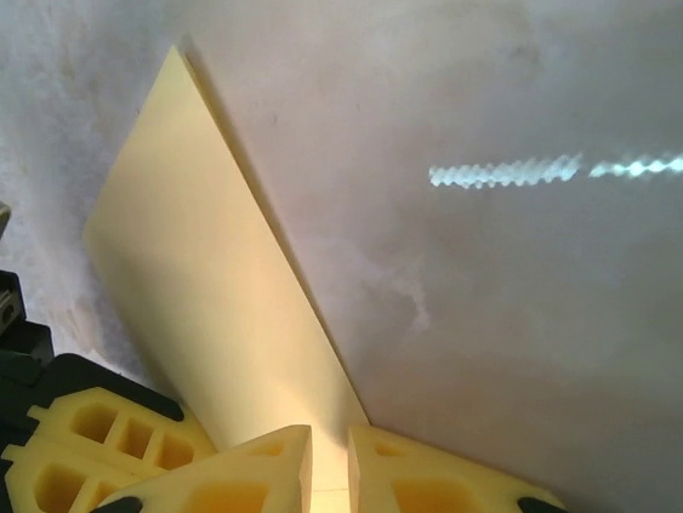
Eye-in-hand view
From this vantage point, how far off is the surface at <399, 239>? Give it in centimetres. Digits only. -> 7.5
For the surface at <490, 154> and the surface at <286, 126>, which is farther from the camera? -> surface at <286, 126>
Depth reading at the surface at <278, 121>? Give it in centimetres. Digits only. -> 8.8
